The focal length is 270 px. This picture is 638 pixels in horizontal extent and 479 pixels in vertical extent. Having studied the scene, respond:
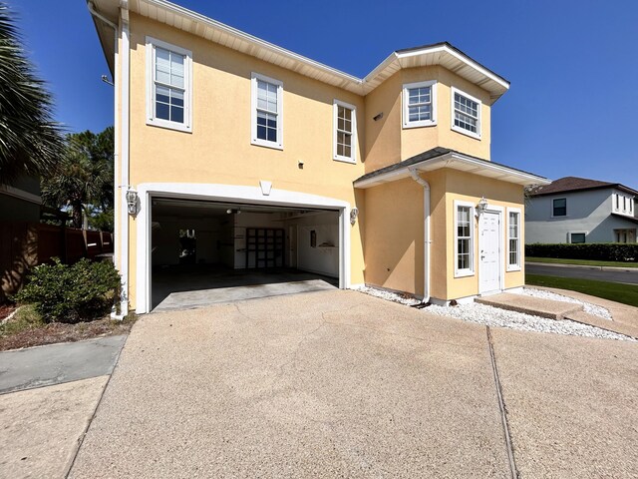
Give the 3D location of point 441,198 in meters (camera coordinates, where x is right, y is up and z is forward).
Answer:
(3.23, 1.09, 7.09)

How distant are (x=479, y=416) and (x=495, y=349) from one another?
2.10m

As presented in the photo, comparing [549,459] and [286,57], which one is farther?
[286,57]

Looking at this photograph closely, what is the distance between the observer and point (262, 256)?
617 inches

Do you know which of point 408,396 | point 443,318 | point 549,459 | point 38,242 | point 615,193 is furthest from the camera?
point 615,193

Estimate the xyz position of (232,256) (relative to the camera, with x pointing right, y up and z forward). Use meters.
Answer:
(-4.88, -0.99, 15.18)

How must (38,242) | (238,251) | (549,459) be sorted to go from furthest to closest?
(238,251)
(38,242)
(549,459)

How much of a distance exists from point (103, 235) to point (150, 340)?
17.9m

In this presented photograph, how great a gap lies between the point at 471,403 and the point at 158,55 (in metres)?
9.21

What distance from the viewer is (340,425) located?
8.61 ft

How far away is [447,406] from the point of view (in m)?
2.92

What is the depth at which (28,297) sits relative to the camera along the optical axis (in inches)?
205

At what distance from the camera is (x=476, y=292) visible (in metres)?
7.58

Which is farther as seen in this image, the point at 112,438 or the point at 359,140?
the point at 359,140

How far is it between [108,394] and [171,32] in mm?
7940

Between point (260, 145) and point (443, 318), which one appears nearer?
point (443, 318)

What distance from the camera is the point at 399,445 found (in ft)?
7.77

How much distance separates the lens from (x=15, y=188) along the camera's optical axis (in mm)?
8680

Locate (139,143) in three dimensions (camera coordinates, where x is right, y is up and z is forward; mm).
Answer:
(-4195, 2243, 6254)

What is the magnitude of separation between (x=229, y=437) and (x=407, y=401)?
6.19 ft

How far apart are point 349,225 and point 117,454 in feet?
26.4

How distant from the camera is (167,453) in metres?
2.25

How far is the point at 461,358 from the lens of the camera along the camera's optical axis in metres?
4.10
